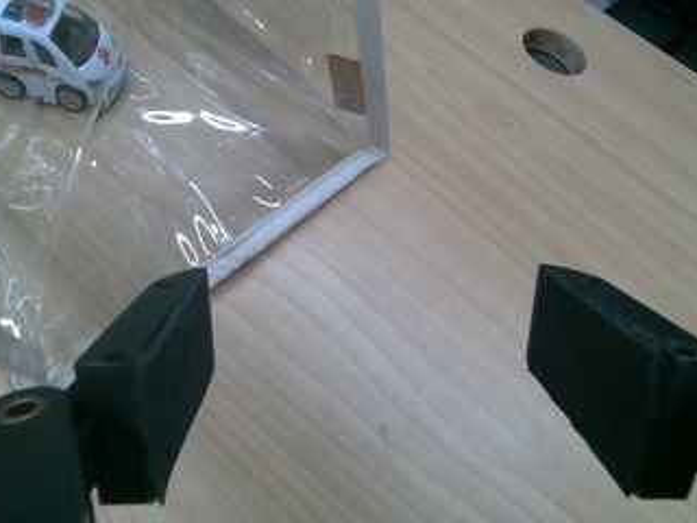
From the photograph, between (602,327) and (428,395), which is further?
(428,395)

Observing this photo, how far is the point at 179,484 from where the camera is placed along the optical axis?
6.52 inches

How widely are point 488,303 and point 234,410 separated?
12.8 centimetres

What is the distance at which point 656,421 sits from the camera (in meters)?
0.07

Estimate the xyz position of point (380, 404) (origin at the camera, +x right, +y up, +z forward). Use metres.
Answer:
(0.013, -0.059, 0.196)

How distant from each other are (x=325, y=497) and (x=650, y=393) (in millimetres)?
137

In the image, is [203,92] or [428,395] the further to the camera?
[203,92]

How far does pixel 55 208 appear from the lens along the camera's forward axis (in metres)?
0.20

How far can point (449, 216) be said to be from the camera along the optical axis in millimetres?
250

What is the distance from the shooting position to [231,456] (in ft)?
0.57

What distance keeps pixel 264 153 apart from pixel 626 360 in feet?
0.66

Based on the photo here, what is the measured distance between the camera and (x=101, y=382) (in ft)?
0.21

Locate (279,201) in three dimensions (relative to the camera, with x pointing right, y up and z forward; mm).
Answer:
(-34, 29, 229)

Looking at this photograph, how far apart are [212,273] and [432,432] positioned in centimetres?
11.3

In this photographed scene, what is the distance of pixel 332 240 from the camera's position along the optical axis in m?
0.23

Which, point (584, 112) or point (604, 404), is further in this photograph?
point (584, 112)

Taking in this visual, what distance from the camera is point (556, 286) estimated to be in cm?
9.2
